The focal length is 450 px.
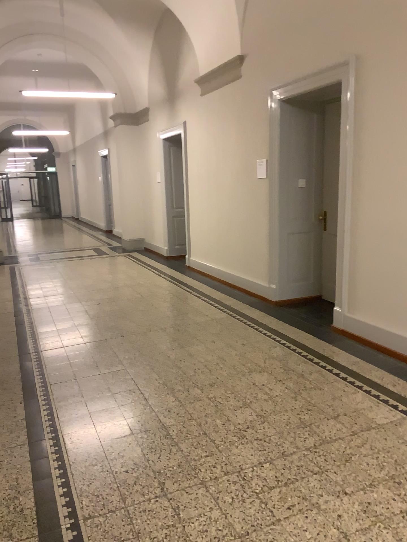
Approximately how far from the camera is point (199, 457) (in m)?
2.50

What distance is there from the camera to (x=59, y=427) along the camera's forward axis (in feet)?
9.31

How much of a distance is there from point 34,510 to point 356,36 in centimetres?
413

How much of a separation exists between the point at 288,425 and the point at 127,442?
3.24ft

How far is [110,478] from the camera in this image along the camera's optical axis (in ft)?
7.68

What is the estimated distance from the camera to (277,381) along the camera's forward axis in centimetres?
340

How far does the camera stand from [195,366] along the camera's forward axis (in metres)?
3.70

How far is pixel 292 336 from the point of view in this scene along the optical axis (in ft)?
14.1

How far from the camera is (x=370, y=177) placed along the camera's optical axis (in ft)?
12.6

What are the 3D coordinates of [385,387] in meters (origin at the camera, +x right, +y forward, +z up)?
(1.31, 3.20, -0.87)

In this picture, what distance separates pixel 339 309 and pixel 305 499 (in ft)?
8.13

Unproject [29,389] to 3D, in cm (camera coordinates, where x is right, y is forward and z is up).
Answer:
(-130, 339, -94)

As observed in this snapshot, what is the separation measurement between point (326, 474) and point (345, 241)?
7.83 feet

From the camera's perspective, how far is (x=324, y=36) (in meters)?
4.16

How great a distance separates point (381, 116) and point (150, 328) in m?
2.92

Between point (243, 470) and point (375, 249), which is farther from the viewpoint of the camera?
point (375, 249)

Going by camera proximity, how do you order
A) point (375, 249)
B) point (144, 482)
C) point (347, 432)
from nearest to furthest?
1. point (144, 482)
2. point (347, 432)
3. point (375, 249)

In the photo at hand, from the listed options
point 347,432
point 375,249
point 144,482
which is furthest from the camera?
point 375,249

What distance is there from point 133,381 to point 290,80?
10.9ft

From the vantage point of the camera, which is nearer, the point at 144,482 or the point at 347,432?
the point at 144,482

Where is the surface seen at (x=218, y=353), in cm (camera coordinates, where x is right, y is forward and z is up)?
(14, 395, -78)

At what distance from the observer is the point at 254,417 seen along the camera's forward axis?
2.90 m
